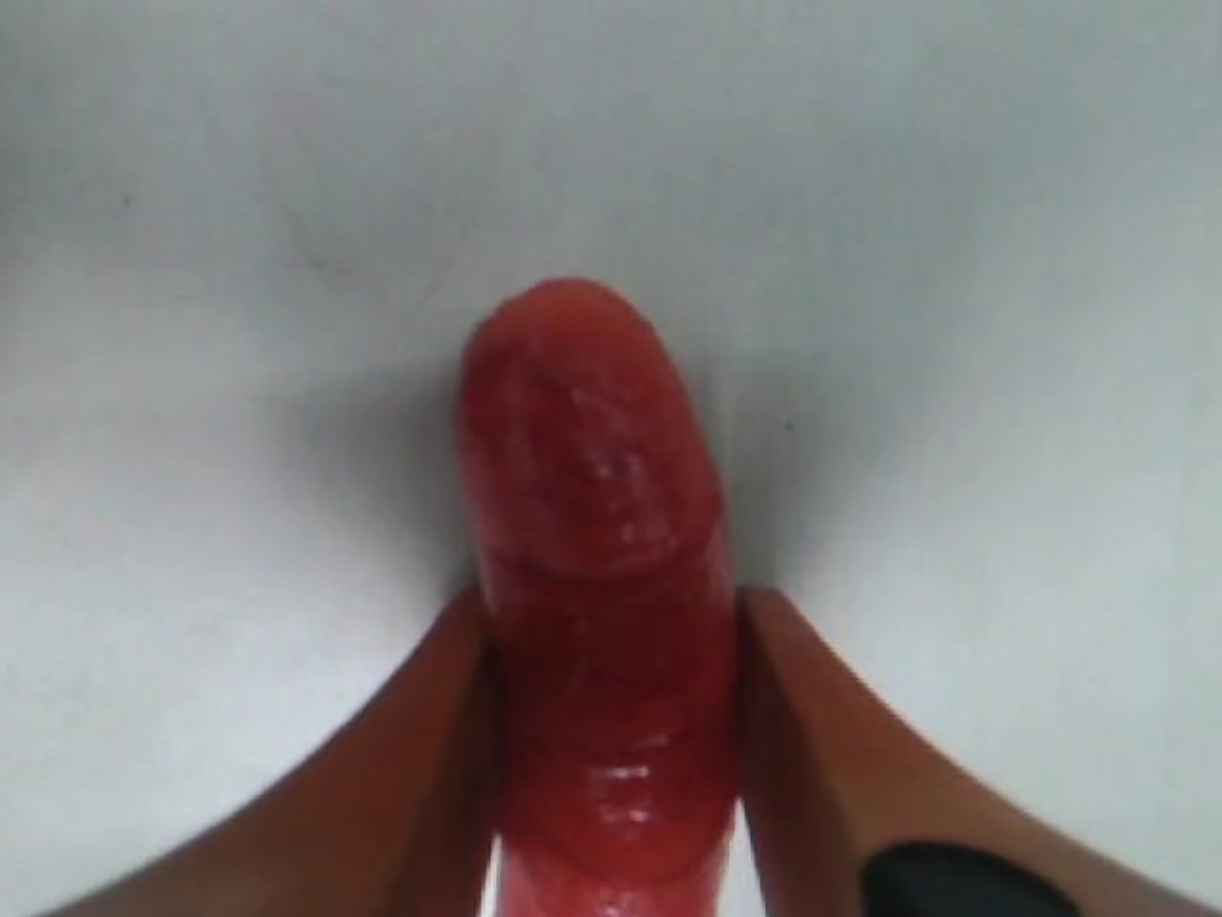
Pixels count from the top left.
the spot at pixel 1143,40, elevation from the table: 0.0 cm
